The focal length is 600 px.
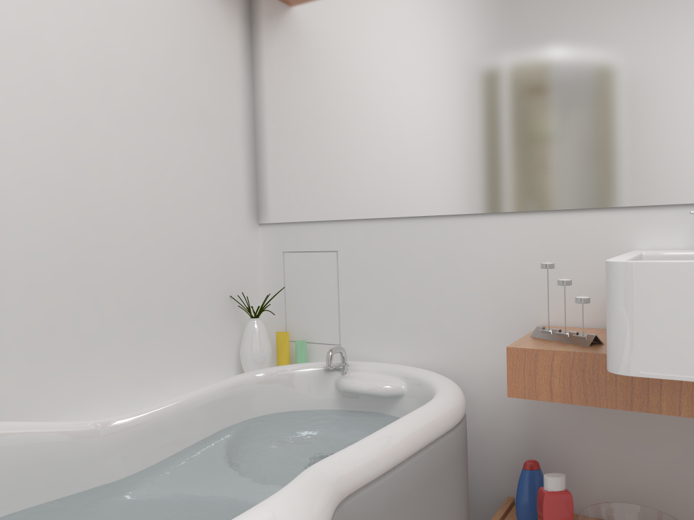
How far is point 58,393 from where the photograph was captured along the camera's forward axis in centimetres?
156

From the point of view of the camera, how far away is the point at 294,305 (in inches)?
86.9

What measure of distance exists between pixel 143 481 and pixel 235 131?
1239 mm

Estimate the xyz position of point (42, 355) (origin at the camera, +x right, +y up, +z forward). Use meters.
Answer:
(-0.77, -0.24, 1.53)

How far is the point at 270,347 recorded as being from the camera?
2.12m

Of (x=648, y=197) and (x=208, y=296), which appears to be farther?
(x=208, y=296)

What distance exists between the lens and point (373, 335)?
2043 millimetres

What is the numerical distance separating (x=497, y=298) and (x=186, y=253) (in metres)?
1.00

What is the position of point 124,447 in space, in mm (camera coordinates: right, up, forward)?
(-527, -443, 1422)

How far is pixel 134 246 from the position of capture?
177 centimetres

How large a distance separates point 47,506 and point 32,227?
663 millimetres

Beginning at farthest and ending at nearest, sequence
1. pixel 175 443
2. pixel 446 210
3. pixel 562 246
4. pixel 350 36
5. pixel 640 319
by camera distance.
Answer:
pixel 350 36 > pixel 446 210 > pixel 562 246 > pixel 175 443 > pixel 640 319

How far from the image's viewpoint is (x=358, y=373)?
1.94m

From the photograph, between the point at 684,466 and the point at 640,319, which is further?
the point at 684,466

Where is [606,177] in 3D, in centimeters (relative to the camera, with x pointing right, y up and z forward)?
(71, 22, 163)

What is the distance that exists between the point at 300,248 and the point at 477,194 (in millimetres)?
685

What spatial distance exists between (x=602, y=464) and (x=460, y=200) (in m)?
0.86

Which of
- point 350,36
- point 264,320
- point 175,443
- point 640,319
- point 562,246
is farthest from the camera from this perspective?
point 264,320

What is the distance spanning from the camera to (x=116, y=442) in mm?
1407

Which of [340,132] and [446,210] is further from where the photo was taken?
[340,132]

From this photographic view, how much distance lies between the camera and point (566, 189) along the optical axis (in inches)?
66.5

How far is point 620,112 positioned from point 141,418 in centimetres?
147

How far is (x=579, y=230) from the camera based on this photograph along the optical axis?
169cm
